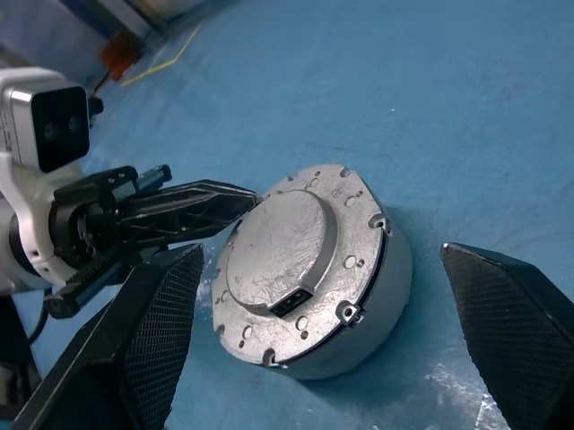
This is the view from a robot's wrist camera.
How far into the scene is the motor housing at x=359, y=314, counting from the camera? Around 13 cm.
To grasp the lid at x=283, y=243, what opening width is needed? My estimate is 9 cm.
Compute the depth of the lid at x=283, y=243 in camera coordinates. The lid at x=283, y=243 sits about 15 cm away.
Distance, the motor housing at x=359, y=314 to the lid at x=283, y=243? Looks like 4 cm.
